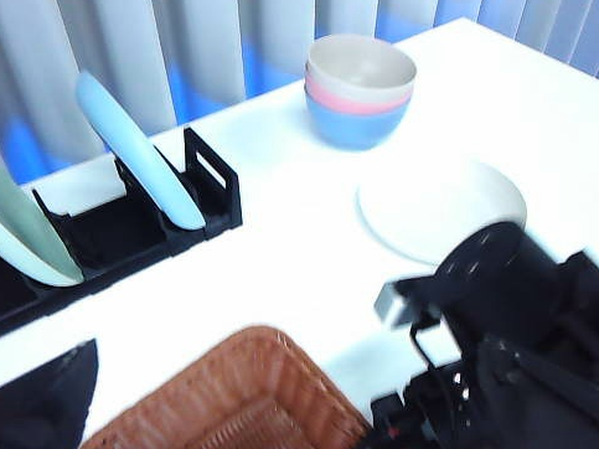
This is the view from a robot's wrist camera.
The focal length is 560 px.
Q: Of pixel <505, 111> and pixel <201, 347>, which lies nearer to the camera?
A: Pixel <201, 347>.
Q: How far does pixel <459, 402> sit from pixel <185, 323>? A rough figure will do.
A: 52cm.
Q: Give the pixel coordinates of a blue plate. Answer 'missing' if you can't see it.
A: <139, 149>
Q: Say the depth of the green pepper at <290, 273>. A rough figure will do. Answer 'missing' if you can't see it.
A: missing
Q: Where in the image can you see a black dish rack? Answer 'missing' if you can't see it.
A: <134, 223>
Q: Point to the basket, then give the depth in cm. Answer 'missing' if you can't see it.
A: <246, 404>, 50cm
